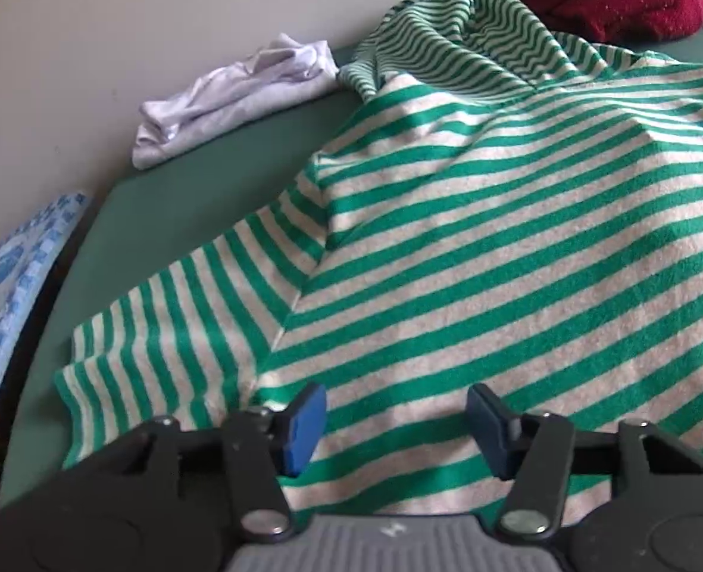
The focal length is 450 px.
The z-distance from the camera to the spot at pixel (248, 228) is 284 millimeters.
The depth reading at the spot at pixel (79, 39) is 481 millimeters.
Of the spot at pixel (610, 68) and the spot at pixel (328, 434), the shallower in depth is the spot at pixel (328, 434).
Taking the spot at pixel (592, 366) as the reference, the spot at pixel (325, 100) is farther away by 275 millimeters.
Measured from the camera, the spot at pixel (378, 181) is 246 millimeters away.
